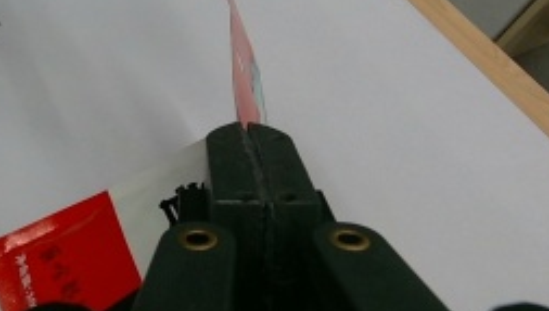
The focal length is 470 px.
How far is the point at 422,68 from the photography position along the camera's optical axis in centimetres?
40.8

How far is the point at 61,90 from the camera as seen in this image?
0.276m

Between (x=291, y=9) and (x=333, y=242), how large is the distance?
349mm

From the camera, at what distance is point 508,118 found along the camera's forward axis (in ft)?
1.338

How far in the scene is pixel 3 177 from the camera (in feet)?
0.765

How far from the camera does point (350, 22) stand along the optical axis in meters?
0.414

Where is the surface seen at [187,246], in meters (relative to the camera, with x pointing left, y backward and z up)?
(0.013, -0.071, -0.014)

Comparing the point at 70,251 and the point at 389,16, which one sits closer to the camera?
the point at 70,251

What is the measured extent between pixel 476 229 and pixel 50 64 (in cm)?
29.4

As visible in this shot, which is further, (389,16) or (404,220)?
(389,16)

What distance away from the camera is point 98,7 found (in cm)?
32.6

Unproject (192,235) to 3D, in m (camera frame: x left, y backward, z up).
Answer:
(0.013, -0.075, -0.013)

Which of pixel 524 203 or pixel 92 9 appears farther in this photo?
pixel 524 203

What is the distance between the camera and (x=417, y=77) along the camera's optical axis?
40.0cm

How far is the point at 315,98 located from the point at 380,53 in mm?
91

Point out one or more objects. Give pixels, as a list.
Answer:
- packet [244,79]

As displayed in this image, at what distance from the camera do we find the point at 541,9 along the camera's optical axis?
1.360 metres

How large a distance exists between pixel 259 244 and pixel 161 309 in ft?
0.093
